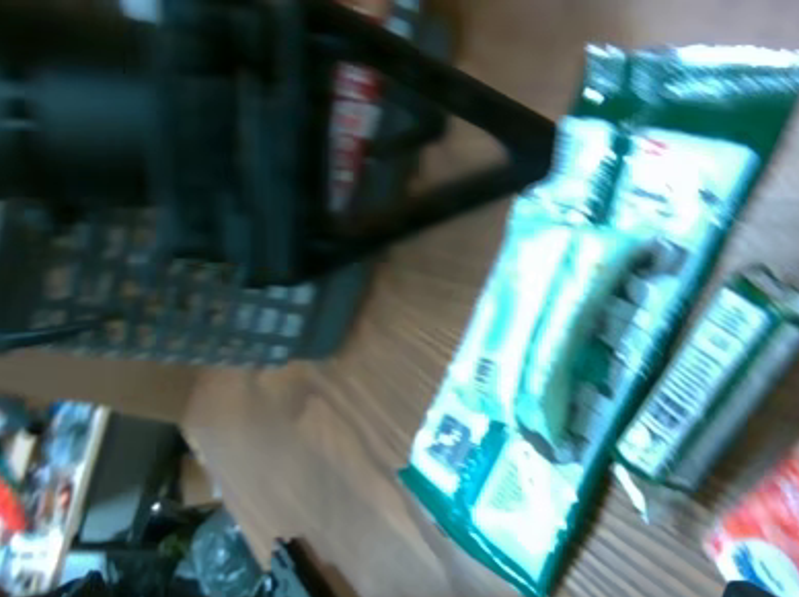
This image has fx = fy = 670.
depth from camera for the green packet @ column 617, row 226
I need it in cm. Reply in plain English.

The range from the camera to the green packet @ column 617, row 226 is 35.2 centimetres.

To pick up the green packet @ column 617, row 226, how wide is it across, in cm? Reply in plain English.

From the image, the width of the green packet @ column 617, row 226 is estimated at 10.1 centimetres.

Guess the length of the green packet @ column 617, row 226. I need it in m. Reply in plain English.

The maximum extent of the green packet @ column 617, row 226 is roughly 0.304 metres.

